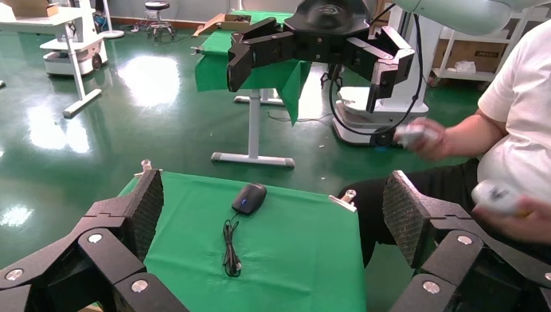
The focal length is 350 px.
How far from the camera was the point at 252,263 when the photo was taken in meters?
0.69

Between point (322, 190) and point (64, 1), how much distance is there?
306.7 cm

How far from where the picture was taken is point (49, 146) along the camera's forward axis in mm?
2171

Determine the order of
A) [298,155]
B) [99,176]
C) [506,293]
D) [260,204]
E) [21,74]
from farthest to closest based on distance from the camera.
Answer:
[21,74]
[298,155]
[99,176]
[260,204]
[506,293]

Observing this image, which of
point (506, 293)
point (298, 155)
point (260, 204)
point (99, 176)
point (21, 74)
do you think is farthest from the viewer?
point (21, 74)

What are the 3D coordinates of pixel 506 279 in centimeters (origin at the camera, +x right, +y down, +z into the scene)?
(6.5, 3.5, 10.1)

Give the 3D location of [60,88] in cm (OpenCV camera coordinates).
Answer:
(-190.2, -59.4, 293.2)

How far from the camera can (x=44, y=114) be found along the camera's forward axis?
2523 millimetres

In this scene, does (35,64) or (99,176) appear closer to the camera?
(99,176)

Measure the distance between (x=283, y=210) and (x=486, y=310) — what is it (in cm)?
73.5

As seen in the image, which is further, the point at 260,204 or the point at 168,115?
the point at 168,115

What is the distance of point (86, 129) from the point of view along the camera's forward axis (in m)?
2.39

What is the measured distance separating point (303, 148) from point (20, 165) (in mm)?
1786

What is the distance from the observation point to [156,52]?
398.9 centimetres

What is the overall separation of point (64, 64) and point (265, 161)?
239.9 centimetres

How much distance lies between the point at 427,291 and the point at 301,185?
1.98 meters

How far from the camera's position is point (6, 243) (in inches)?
58.19

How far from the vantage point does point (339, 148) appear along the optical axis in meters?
2.47

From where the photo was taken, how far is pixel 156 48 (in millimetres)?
4148

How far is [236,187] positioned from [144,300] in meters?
0.81

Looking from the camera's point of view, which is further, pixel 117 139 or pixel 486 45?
pixel 486 45

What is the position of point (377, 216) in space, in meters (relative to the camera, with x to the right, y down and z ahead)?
(0.236, 0.142, 0.826)

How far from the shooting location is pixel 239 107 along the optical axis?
9.561ft
